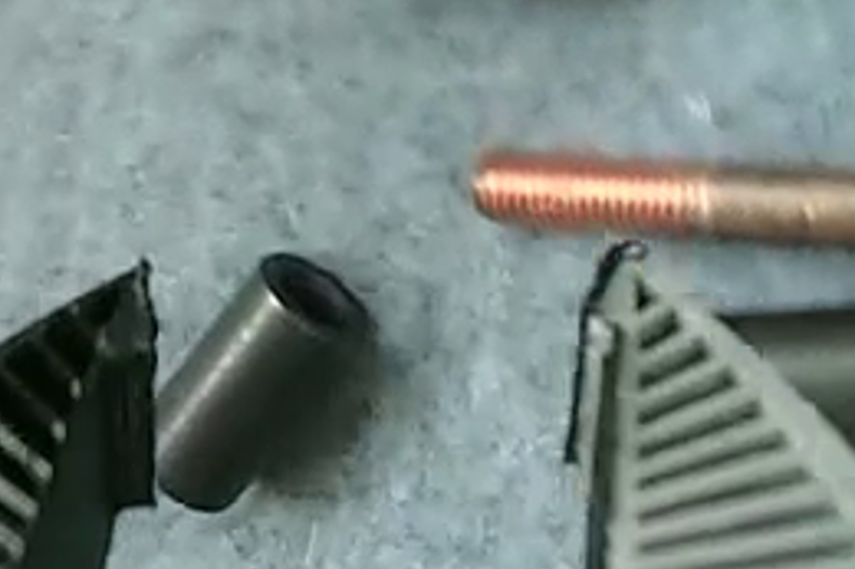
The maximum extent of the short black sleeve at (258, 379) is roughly 4 cm.
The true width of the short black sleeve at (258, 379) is 2 cm.
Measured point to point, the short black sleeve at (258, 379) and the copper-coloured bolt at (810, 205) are 7 cm apart.
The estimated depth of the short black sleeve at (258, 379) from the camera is 19 cm.
